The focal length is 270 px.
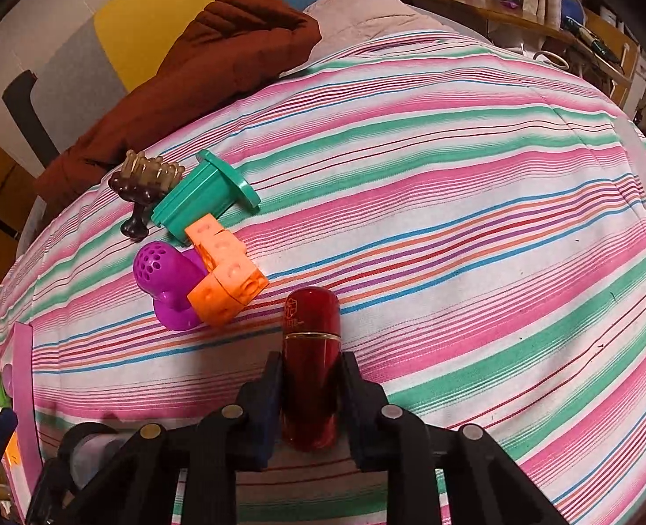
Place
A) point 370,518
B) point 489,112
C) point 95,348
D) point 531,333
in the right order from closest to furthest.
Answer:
point 370,518
point 531,333
point 95,348
point 489,112

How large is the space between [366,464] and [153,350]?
0.477ft

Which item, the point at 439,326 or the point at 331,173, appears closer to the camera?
the point at 439,326

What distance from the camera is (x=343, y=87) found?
22.3cm

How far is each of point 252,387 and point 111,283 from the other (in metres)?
0.176

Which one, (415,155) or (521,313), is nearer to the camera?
(521,313)

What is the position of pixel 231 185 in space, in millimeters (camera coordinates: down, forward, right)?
(-50, 161, -57)

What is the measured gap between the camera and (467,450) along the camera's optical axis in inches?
2.17

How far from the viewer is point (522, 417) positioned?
89mm

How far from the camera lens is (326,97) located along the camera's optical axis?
22.0 cm

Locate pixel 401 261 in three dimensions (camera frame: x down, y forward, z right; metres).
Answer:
(-0.001, 0.140, 0.042)

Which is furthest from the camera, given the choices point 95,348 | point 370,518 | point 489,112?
point 489,112

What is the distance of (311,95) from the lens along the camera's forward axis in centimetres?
22.5

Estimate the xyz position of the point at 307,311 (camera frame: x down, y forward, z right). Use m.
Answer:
(0.020, 0.112, -0.006)

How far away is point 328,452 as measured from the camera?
0.334ft

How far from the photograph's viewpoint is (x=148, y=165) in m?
0.159

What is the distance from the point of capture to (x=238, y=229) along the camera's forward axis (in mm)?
171

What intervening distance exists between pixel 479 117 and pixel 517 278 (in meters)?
0.148

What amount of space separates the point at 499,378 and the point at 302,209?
0.148 m

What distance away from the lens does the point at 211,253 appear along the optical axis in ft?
0.454

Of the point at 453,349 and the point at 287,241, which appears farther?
the point at 287,241

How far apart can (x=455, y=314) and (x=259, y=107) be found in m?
0.246

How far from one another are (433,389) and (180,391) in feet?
0.445
